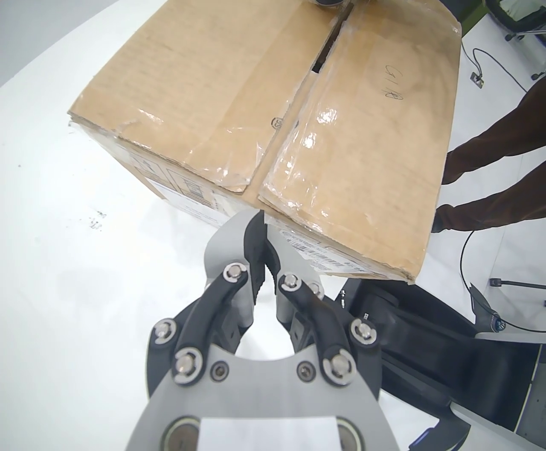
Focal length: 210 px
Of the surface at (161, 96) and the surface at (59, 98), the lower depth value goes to the surface at (161, 96).
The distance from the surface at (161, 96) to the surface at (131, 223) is 19.4 centimeters.
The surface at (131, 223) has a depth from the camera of 26.3 centimeters.
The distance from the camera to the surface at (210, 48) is 13.4 centimeters.
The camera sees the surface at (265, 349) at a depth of 26.1 centimeters.
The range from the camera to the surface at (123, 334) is 24.0 centimeters.
